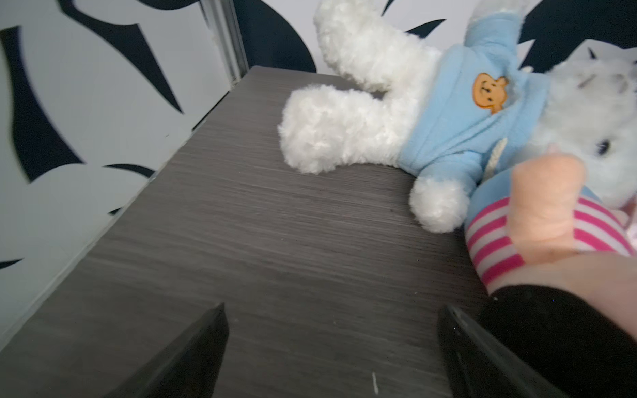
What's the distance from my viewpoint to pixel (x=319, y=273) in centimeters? 18.1 cm
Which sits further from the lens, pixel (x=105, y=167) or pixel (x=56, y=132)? pixel (x=105, y=167)
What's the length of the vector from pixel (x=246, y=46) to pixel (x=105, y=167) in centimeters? 28.0 cm
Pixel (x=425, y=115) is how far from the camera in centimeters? 17.9 cm
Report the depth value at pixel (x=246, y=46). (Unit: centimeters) 40.2 cm
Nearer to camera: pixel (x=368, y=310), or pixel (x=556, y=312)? pixel (x=556, y=312)
